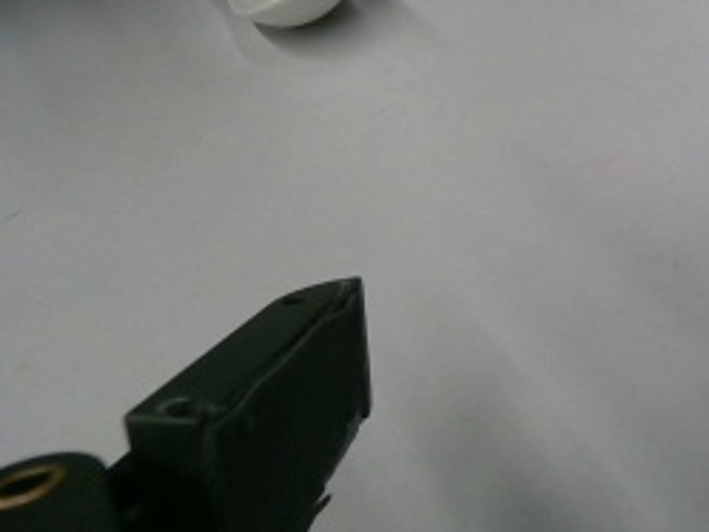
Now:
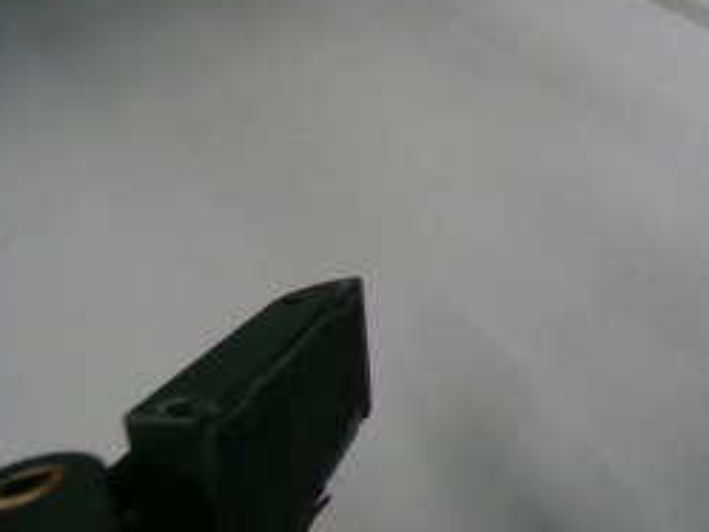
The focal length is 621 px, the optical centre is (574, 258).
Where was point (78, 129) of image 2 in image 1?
[87, 105]
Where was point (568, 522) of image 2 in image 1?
[588, 515]
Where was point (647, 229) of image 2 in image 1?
[670, 213]
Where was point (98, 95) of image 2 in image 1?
[106, 70]
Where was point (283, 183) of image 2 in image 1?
[295, 162]
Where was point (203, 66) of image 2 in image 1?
[213, 41]
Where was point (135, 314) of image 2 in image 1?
[146, 295]
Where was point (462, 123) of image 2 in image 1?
[478, 102]
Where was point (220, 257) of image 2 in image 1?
[232, 238]
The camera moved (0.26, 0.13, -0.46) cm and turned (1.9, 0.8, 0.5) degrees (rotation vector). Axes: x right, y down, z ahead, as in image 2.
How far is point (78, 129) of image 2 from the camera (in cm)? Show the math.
Same point in image 1: (87, 105)
Lens distortion: small
With the camera's turn undone = (87, 105) rotated by (-1.9, -0.8, -0.5) degrees = (75, 129)
Parallax in x = 75 - 78 = -3 px, too small to triangulate
Estimated depth ≈ 20.9 cm
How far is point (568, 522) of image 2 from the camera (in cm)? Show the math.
Same point in image 1: (588, 515)
Lens distortion: small
With the camera's turn undone = (588, 515) rotated by (-1.9, -0.8, -0.5) degrees = (582, 539)
Parallax in y = 539 - 522 = 17 px
Pixels from centre = 539 - 258 = 281 px
Depth = (focal length · move down - pixels from centre · move ahead) / parallax = (621 · 0.13 - 281 · (-0.46)) / 17 = (80.73 - (-129.26)) / 17 = 209.99 / 17 = 12.4 cm
